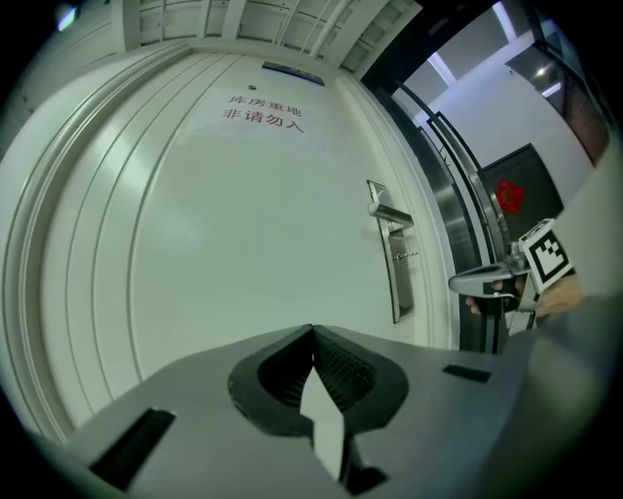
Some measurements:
Q1. What depth would a depth sensor at the camera report for pixel column 348, row 158? A rough figure will do.
A1. About 0.33 m.

Q2. Are the camera and pixel column 406, row 224 separated by more than 0.58 m?
A2. No.

Q3. Estimate the camera's range to pixel column 375, row 286. A rough figure will do.
A3. Somewhere near 0.26 m.

Q4. Depth-wise, pixel column 253, row 308 or pixel column 312, row 161: which comes first?
A4. Pixel column 253, row 308 is nearer.

Q5. What's the z-distance of pixel column 390, row 287 from the camera? A rough figure will do.
A5. Roughly 0.28 m.

Q6. Pixel column 347, row 213 and pixel column 406, row 224: distance? A rough figure will do.
A6. 0.12 m

Q7. I'd like the distance from the camera to pixel column 347, row 213. A rough figure will do.
A7. About 0.28 m.

Q8. Measure the straight-line distance from pixel column 348, row 158 to pixel column 253, row 308. A rough figure will do.
A8. Best guess: 0.38 m.

